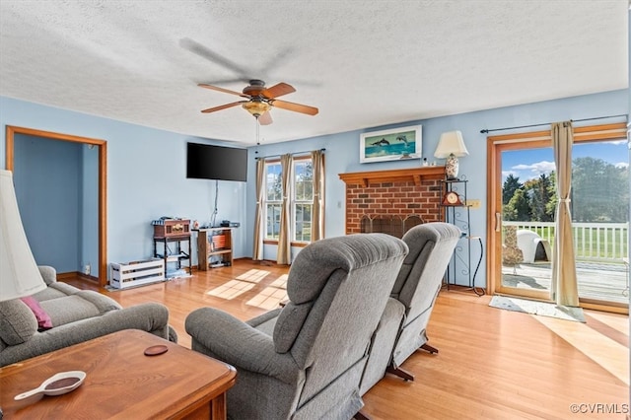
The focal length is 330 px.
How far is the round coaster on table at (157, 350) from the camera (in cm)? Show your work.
Endpoints: (143, 352), (168, 348)
True span ≈ 8.1 cm
Span in the image = √((168 − 143)² + (352 − 348)²) = 25 px
Depth = focal length × true span ÷ span in the image = 330 × 8.1 ÷ 25 = 106.9 cm
